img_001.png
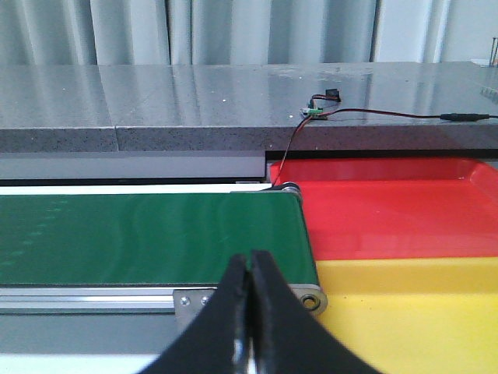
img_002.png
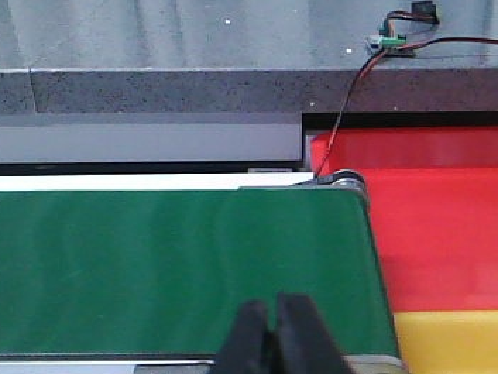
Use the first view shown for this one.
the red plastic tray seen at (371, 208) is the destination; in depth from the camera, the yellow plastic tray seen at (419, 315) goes farther
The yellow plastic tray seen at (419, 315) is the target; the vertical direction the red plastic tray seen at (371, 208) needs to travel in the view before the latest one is down.
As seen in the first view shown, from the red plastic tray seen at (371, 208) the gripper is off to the left.
